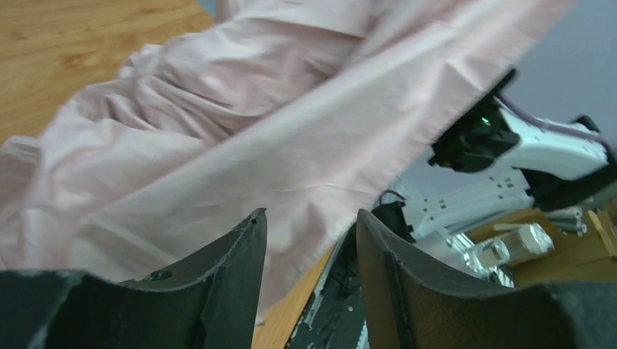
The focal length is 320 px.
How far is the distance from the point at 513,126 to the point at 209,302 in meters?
0.360

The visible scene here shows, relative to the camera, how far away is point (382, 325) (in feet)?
0.309

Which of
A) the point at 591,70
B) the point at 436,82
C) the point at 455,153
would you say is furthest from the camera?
the point at 591,70

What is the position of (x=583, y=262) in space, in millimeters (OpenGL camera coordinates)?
(2034, -640, -2350)

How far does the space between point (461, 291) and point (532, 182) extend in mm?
508

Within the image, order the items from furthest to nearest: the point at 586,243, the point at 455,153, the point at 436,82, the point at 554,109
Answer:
the point at 586,243 > the point at 554,109 > the point at 455,153 > the point at 436,82

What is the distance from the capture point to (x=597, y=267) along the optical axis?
232.9 centimetres

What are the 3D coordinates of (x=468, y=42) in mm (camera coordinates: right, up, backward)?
(71, 62, -142)

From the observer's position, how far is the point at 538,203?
1.535ft

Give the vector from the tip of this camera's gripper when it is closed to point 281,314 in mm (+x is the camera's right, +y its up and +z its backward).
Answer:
(-51, -201, -350)

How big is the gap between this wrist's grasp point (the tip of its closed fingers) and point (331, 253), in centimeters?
49.6

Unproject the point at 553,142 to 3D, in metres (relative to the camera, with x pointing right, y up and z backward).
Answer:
(0.272, 0.040, -0.353)

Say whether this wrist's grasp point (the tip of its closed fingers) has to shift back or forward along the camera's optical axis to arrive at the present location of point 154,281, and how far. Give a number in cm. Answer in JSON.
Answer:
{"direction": "back", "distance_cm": 8.1}

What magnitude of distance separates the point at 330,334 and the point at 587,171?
1.462ft

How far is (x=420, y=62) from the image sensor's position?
0.139 m

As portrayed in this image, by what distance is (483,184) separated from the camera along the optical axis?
506mm

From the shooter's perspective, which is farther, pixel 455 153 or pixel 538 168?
pixel 538 168

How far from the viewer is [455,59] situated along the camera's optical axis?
142 millimetres

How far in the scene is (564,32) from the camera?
56.3 centimetres

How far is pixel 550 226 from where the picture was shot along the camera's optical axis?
234.6 cm

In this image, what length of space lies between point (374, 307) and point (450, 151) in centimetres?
24.9

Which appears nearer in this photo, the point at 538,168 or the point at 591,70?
the point at 538,168

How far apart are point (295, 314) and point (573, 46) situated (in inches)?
27.13

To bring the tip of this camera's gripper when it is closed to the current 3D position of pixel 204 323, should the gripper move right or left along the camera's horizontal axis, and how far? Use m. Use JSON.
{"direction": "left", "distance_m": 0.021}

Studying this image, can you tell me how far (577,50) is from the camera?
1.868ft

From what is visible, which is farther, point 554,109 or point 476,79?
point 554,109

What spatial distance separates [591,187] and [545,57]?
0.309 metres
